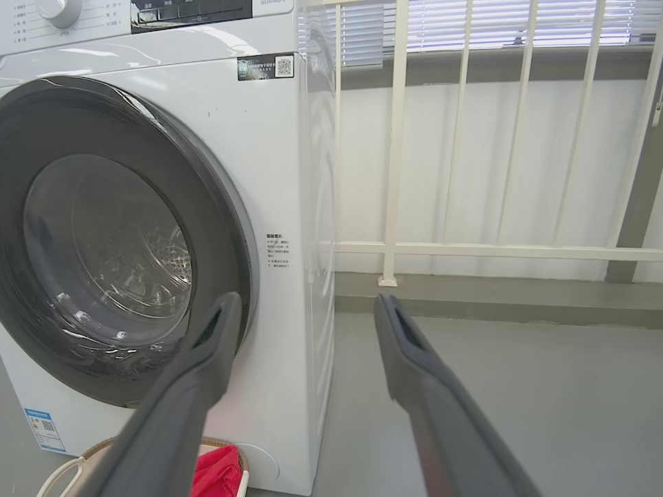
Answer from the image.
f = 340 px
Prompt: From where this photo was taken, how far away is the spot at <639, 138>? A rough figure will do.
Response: ~1.1m

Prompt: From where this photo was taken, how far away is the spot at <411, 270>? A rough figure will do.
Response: ~1.4m

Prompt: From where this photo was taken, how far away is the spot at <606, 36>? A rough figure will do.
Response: ~1.1m

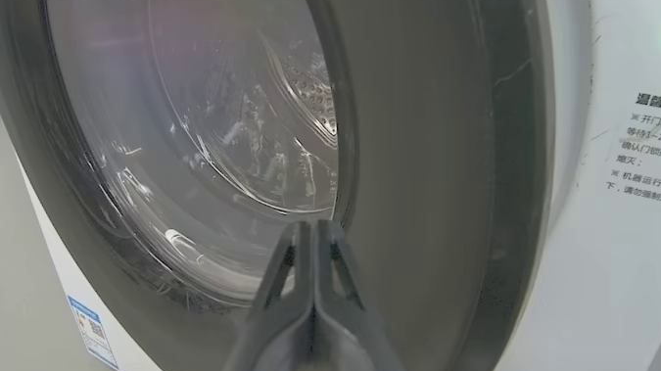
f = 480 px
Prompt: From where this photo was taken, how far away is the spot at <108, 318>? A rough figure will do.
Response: ~0.6m

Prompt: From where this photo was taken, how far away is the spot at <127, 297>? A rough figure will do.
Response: ~0.4m

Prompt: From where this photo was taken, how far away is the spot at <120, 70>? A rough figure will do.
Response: ~0.4m

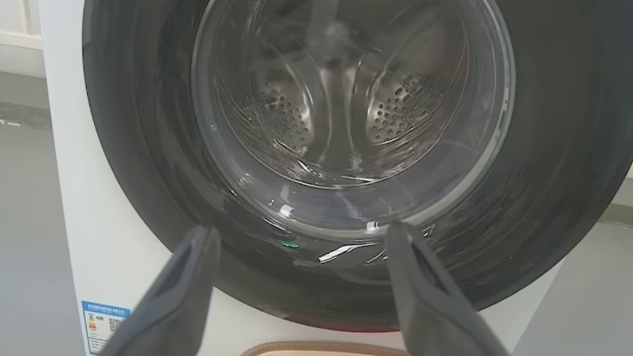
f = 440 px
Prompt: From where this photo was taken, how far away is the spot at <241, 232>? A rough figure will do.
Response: ~0.5m

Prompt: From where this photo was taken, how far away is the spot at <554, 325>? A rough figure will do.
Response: ~0.9m

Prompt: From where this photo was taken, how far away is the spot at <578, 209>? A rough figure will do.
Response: ~0.4m

